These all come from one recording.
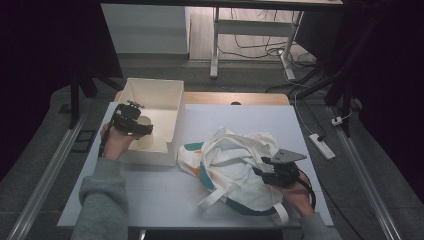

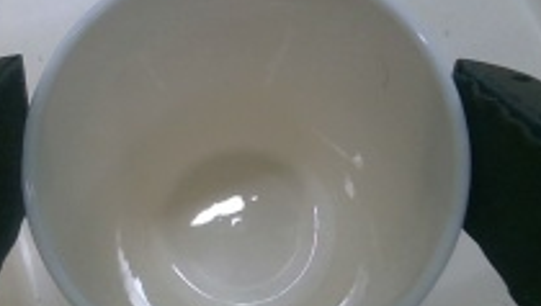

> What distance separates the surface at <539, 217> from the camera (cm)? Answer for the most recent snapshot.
About 8.4 cm
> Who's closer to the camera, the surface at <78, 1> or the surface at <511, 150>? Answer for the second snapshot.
The surface at <511, 150>
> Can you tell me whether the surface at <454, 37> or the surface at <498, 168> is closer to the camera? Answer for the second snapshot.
The surface at <498, 168>
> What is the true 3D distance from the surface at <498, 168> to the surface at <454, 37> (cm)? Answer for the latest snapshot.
About 12.7 cm
